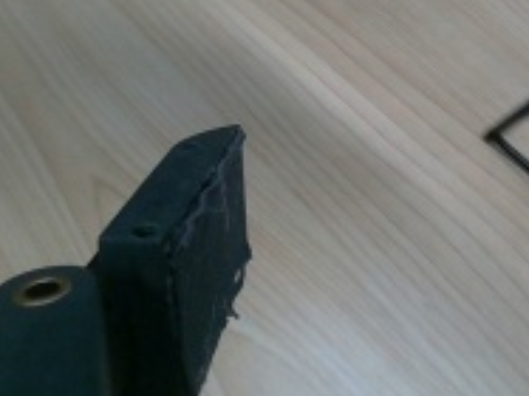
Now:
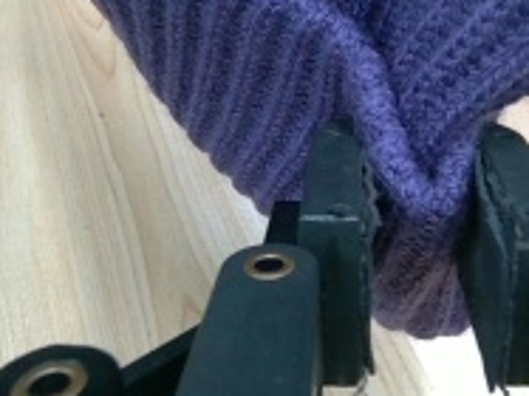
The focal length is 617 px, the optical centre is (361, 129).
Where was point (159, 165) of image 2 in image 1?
[37, 71]
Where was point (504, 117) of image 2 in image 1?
out of view
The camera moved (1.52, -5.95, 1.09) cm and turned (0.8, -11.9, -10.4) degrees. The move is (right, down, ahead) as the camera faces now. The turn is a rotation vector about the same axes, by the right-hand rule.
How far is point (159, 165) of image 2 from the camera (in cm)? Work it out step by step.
In image 1: (37, 71)
Lens distortion: small
With the camera's turn undone = (37, 71) rotated by (-0.8, 11.9, 10.4) degrees = (199, 42)
Parallax in y = 42 - 165 = -123 px
Pixels from centre = 42 - 129 = -87 px
Depth = (focal length * move down - pixels from centre * move ahead) / parallax = (617 * (-5.95) - (-87) * 1.09) / (-123) = (-3671.15 - (-94.83)) / (-123) = -3576.32 / (-123) = 29.1 cm
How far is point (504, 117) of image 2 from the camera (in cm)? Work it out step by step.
In image 1: out of view, so can't triangulate
Depth by eye ≈ 30.3 cm
